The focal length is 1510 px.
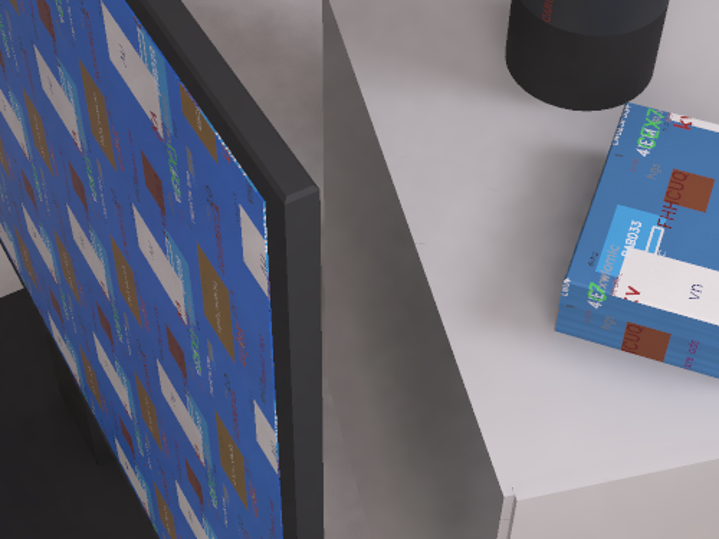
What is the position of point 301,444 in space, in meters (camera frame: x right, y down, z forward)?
(-0.014, 0.043, 0.367)

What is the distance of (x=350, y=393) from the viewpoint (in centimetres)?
78.6

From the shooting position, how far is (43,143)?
516mm

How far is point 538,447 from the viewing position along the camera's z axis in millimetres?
497

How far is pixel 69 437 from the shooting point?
32.73 inches

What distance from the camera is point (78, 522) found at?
31.45 inches

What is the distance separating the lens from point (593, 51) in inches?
22.39

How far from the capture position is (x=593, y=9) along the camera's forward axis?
0.553 m

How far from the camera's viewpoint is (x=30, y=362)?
86.2 centimetres

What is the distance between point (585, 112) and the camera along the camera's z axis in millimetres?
593

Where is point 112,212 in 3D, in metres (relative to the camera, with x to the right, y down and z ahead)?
(-0.075, -0.017, 0.453)

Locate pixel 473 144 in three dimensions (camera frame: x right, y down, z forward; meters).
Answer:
(0.044, -0.048, 0.582)
